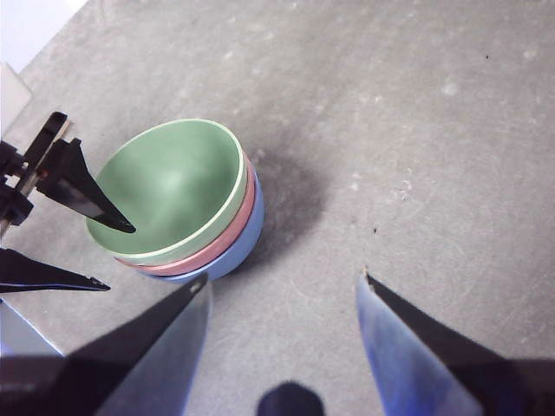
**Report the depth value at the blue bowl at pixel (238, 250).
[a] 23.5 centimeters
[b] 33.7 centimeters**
[b] 33.7 centimeters

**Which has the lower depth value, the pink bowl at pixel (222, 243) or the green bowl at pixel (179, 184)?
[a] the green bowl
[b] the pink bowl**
[b] the pink bowl

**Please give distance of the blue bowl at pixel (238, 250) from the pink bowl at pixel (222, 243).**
2.5 centimeters

